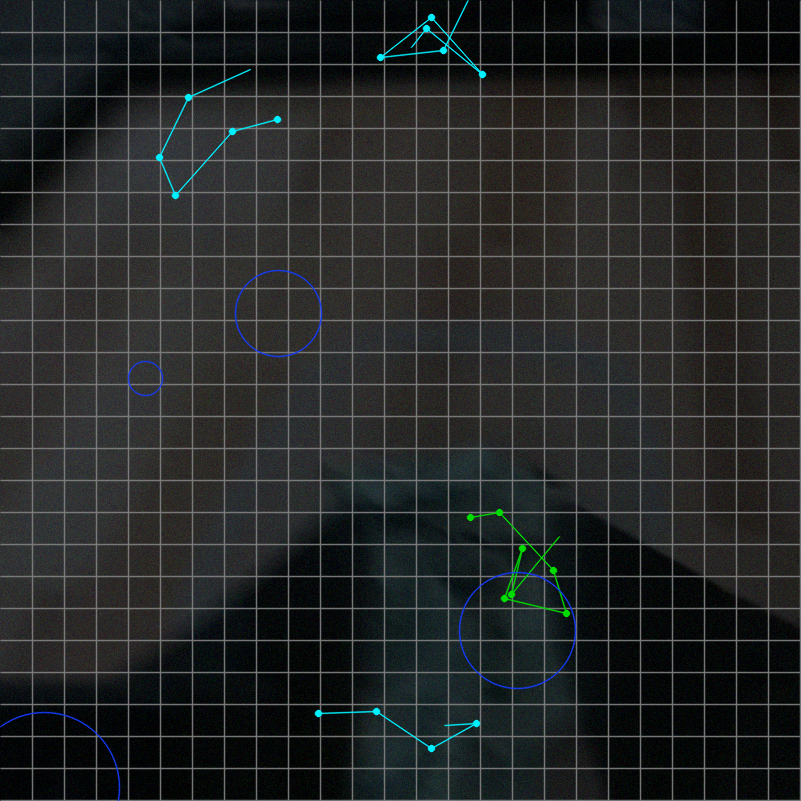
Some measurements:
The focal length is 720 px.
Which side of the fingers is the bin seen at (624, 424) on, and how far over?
Right by 6.3 cm
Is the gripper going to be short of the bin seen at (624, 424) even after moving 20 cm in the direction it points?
No
